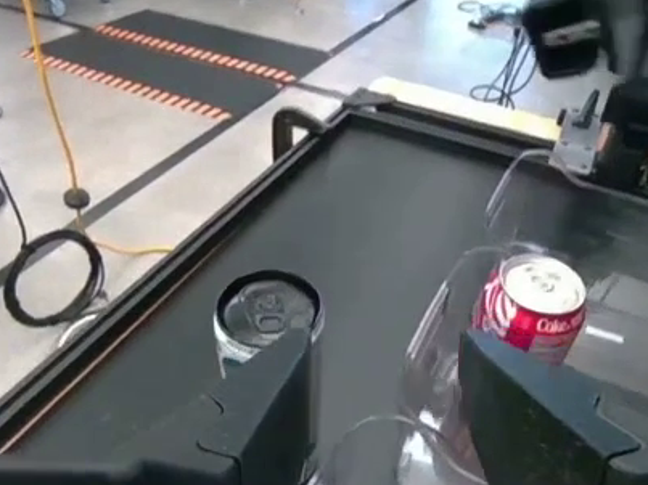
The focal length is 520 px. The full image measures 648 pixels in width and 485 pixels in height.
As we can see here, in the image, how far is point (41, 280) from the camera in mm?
1688

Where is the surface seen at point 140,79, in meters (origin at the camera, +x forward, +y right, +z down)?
(3.019, -1.032, -0.920)

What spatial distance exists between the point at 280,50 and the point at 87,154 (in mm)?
1511

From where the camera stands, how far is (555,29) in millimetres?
367

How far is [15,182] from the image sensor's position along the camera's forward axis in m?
2.17

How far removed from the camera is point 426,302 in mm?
490

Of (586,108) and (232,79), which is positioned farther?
(232,79)

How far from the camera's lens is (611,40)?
0.33 metres

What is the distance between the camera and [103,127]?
8.471 ft

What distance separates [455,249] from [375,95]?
338 mm

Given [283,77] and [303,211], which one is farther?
[283,77]

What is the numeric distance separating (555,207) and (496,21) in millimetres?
3747

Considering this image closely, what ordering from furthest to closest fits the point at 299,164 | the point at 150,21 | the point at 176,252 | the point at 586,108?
the point at 150,21 → the point at 586,108 → the point at 299,164 → the point at 176,252

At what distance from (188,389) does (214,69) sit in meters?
3.00

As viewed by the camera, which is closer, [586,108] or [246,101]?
[586,108]

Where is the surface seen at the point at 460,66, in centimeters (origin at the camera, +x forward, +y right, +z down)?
(322.0, 84.7, -108.6)

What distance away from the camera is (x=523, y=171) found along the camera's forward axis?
0.67m

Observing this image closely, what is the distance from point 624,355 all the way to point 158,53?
3382 millimetres

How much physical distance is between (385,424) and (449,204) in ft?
1.01

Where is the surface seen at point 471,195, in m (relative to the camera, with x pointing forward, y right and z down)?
(0.630, 0.181, -0.057)

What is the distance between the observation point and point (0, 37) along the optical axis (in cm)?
339.8

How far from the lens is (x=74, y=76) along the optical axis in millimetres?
3038

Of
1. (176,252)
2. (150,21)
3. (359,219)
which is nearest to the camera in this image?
(176,252)
